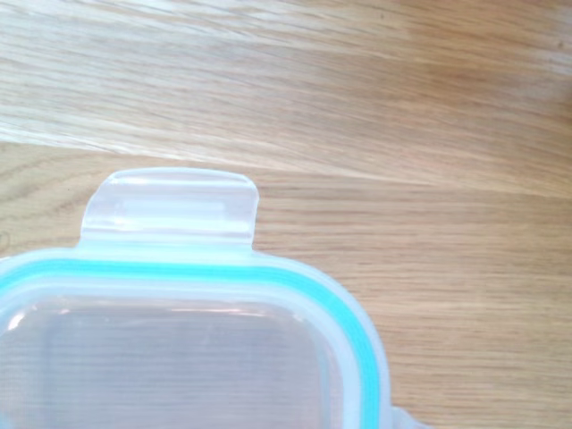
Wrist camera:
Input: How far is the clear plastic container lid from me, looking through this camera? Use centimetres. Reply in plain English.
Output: The clear plastic container lid lies at roughly 21.2 centimetres from the camera.
